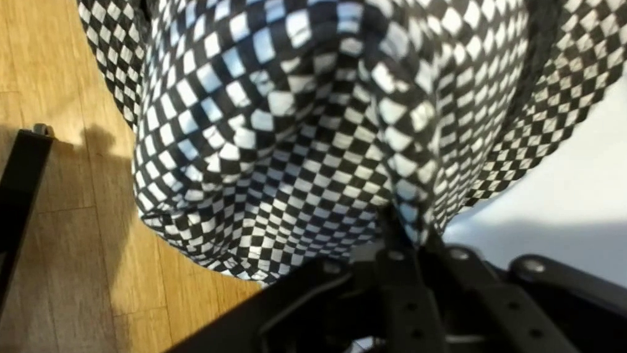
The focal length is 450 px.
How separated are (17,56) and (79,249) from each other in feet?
1.734

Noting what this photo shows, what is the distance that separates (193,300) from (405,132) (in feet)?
4.372

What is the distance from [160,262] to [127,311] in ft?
0.530

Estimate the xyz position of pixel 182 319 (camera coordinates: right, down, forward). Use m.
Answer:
(-0.381, 0.418, 1.319)

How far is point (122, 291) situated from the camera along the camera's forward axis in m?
1.268

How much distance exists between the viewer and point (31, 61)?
3.970ft

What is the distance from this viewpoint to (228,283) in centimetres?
135.8

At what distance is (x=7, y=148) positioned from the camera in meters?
1.187

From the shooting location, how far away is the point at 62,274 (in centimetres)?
122.5

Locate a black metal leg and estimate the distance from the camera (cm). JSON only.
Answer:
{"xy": [14, 202], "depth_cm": 105.8}

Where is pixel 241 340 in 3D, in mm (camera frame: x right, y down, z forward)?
(-15, 34, 92)

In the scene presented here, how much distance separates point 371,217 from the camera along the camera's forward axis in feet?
0.515

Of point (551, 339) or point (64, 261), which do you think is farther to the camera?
point (64, 261)

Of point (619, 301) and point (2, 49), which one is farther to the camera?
point (2, 49)

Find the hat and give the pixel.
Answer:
(291, 124)

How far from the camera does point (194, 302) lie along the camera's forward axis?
1329 millimetres

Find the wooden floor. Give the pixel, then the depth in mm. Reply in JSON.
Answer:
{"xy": [63, 241], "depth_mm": 1226}

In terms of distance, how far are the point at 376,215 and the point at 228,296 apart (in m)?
1.283

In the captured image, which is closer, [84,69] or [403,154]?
[403,154]

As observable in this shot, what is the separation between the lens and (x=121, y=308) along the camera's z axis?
1268 millimetres
